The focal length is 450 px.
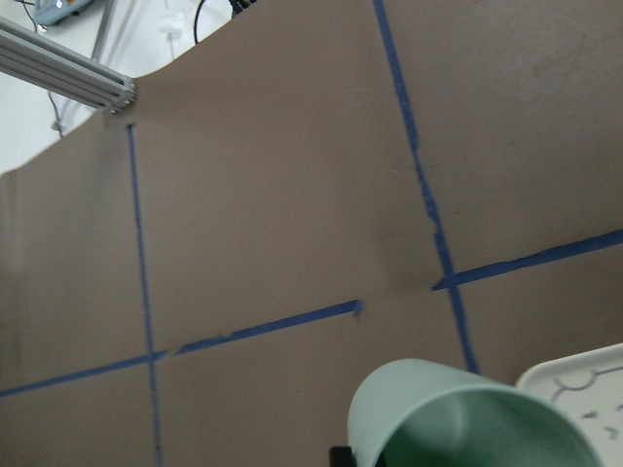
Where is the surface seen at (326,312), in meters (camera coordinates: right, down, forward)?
(0.014, 0.082, 0.458)

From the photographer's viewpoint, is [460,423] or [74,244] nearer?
[460,423]

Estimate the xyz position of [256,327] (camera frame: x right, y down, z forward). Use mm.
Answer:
(-63, 106, 502)

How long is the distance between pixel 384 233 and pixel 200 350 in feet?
0.884

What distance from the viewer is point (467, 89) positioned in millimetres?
412

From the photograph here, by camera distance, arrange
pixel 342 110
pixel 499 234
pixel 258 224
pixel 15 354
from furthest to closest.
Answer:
pixel 15 354
pixel 258 224
pixel 342 110
pixel 499 234

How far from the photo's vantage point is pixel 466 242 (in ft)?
1.295

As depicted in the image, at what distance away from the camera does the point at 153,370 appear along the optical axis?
22.73 inches

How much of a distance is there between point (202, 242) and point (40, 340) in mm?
376

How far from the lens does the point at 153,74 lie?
0.657 metres

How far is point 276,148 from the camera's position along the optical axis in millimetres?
519

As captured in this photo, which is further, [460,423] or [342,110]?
[342,110]

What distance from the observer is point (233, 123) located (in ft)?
1.838

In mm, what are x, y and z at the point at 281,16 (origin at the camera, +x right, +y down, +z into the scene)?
(-37, -260, 541)

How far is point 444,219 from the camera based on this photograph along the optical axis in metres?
0.408

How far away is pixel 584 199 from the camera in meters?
0.352

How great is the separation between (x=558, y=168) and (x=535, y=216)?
0.138 feet

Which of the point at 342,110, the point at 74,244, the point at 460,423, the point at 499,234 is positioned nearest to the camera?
the point at 460,423

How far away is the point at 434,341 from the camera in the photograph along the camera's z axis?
39.8 cm

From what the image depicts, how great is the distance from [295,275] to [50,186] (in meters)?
0.529

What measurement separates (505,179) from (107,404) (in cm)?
57.4

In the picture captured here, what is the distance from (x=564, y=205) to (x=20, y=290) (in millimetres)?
823

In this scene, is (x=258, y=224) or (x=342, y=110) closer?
(x=342, y=110)
